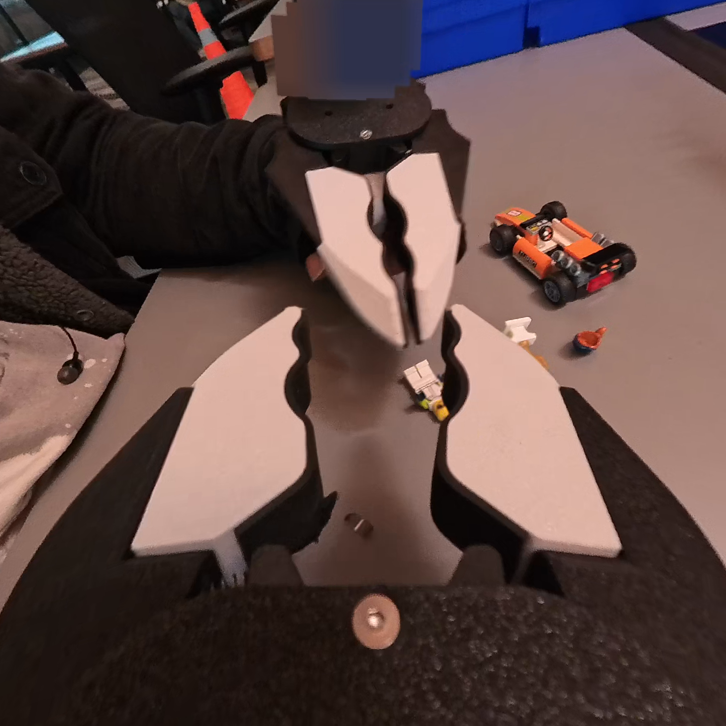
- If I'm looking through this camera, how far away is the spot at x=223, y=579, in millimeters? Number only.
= 68
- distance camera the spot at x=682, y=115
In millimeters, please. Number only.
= 348
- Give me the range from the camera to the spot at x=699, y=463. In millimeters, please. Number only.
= 184
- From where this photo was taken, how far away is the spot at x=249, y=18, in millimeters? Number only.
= 1128
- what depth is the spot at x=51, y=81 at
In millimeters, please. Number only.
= 341
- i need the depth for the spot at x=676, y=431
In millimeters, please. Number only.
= 194
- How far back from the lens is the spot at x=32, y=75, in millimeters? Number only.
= 334
